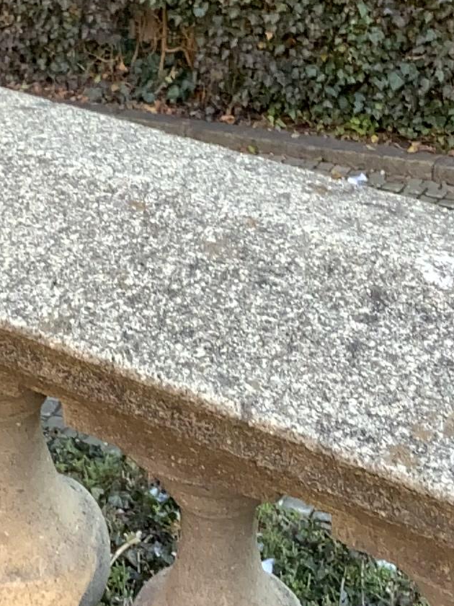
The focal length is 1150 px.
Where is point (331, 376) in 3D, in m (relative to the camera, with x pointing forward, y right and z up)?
(0.79, 0.07, -0.05)

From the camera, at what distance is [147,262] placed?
89 centimetres

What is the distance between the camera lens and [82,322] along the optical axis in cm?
84

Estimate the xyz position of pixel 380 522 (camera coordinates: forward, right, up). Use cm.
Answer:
(83, 11, -15)

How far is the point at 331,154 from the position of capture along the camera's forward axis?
109cm

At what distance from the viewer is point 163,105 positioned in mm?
1198

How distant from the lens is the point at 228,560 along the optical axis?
3.69 feet

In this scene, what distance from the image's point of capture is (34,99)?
1132 mm

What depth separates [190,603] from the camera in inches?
45.2

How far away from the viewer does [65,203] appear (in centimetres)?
95

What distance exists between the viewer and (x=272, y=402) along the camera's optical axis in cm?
78

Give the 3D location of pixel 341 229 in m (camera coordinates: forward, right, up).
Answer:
(0.93, 0.09, 0.06)
